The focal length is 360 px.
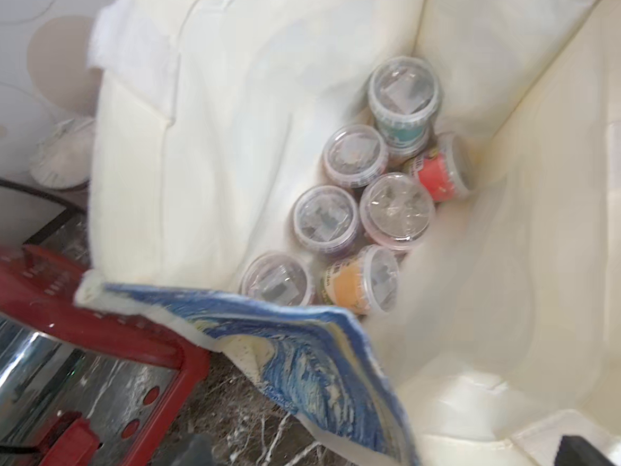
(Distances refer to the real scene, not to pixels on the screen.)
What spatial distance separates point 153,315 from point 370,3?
0.879 ft

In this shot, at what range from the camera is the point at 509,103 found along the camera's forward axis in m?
0.30

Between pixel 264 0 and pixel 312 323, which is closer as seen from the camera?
pixel 312 323

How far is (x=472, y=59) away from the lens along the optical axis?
291 mm

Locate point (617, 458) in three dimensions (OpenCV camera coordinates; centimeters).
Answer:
(13.3, 9.3, 12.7)

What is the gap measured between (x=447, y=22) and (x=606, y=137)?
16.7cm

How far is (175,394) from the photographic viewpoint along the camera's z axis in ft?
1.20

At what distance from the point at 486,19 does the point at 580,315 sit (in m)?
0.21

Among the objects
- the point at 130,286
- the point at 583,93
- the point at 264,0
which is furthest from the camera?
the point at 264,0

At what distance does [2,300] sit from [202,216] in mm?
155

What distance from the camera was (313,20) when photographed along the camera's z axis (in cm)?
28.0

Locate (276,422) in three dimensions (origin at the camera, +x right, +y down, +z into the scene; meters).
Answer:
(-0.032, 0.181, 0.370)

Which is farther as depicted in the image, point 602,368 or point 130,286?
point 602,368

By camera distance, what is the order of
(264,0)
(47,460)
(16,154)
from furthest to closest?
(16,154) → (47,460) → (264,0)

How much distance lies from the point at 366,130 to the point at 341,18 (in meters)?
0.12

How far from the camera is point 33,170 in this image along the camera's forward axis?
1.150 ft

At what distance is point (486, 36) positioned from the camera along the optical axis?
0.862ft

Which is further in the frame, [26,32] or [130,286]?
[26,32]

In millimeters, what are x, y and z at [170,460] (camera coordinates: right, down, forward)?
(-30, 48, 87)

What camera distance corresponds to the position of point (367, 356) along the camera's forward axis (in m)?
0.12

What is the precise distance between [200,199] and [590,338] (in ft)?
0.76

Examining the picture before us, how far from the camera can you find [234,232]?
27.8 centimetres

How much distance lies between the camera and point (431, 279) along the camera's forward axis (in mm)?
374
